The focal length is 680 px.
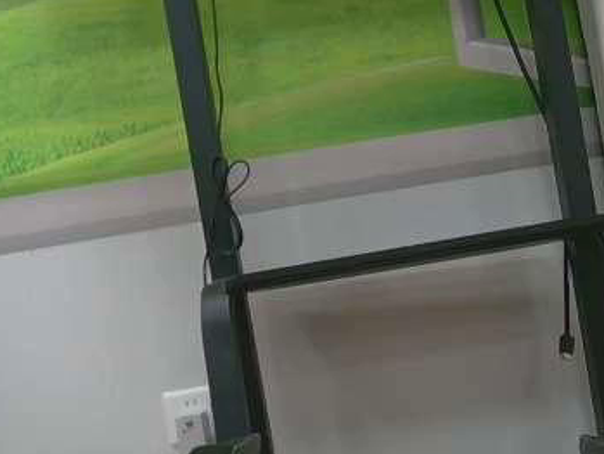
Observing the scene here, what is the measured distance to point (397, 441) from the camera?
1.07 metres

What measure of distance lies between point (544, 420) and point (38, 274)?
33.28 inches

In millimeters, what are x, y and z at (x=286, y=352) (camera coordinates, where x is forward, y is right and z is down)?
(1089, -24, 203)

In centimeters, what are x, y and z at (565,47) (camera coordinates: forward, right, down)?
(97.0, 38.1, -26.1)

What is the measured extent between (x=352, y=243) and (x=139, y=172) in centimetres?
35.2

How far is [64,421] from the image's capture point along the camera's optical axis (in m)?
1.09

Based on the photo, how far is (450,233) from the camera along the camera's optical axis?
109.6 cm

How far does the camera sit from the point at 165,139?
3.673 ft

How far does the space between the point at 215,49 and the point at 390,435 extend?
0.68 meters

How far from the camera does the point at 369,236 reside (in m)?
1.10

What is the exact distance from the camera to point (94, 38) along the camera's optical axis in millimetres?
1134

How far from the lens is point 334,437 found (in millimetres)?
1077

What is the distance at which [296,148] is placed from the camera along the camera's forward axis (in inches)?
43.85

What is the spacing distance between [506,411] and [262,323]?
428mm

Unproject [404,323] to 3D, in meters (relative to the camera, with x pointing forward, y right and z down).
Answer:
(1.088, 0.166, 0.157)

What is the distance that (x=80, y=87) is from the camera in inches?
44.44

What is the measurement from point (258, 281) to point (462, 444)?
1.642 ft

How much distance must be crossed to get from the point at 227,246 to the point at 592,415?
0.66 metres
